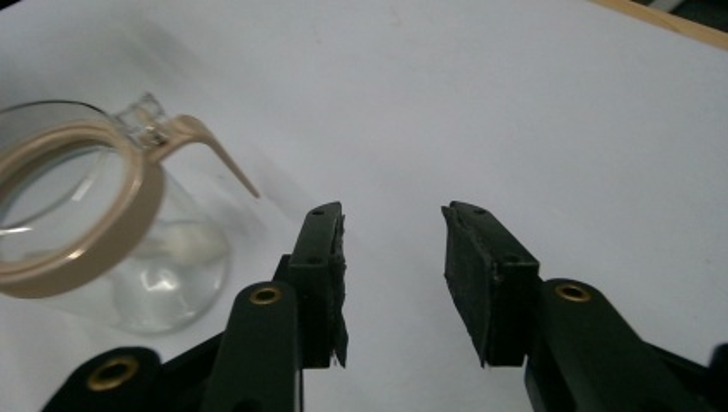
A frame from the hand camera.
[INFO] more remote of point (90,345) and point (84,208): point (90,345)
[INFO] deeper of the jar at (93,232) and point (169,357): point (169,357)
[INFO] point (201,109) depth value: 11.7 in
